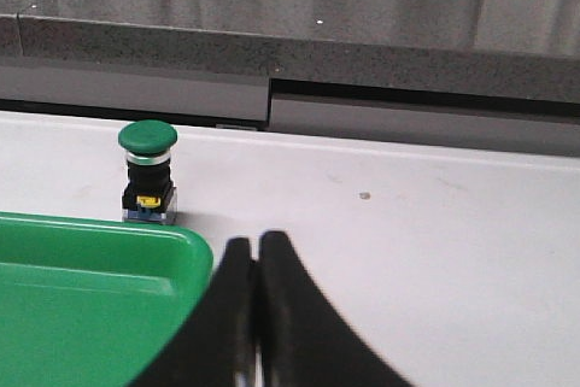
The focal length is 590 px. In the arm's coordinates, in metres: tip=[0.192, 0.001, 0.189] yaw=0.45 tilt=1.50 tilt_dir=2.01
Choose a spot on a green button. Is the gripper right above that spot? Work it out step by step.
Green button: pixel (150, 136)
Spot straight below the gripper: below the image
Error right in the image: about -0.064 m
Error up in the image: about 0.249 m
Image right, in the arm's axes = (cos(yaw), sin(yaw)) = (cos(0.45), sin(0.45)) = (0.900, 0.435)
Image up, in the arm's axes = (-sin(yaw), cos(yaw)) = (-0.435, 0.900)
Move = error right * image right + error up * image up = -0.064 * (0.900, 0.435) + 0.249 * (-0.435, 0.900) = (-0.166, 0.196) m
Goal = tip + move = (0.192, 0.001) + (-0.166, 0.196) = (0.026, 0.197) m
Length of the move = sqrt((-0.166)^2 + 0.196^2) = 0.257 m
Lined up (within 0.02 m)? 0.257 >= 0.02, so no
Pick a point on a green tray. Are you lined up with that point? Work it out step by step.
Green tray: pixel (7, 315)
Spot straight below the gripper: below the image
Error right in the image: about -0.134 m
Error up in the image: about 0.169 m
Image right, in the arm's axes = (cos(yaw), sin(yaw)) = (cos(0.45), sin(0.45)) = (0.900, 0.435)
Image up, in the arm's axes = (-sin(yaw), cos(yaw)) = (-0.435, 0.900)
Move = error right * image right + error up * image up = -0.134 * (0.900, 0.435) + 0.169 * (-0.435, 0.900) = (-0.194, 0.094) m
Goal = tip + move = (0.192, 0.001) + (-0.194, 0.094) = (-0.002, 0.095) m
Length of the move = sqrt((-0.194)^2 + 0.094^2) = 0.216 m
Lined up (within 0.02 m)? 0.216 >= 0.02, so no
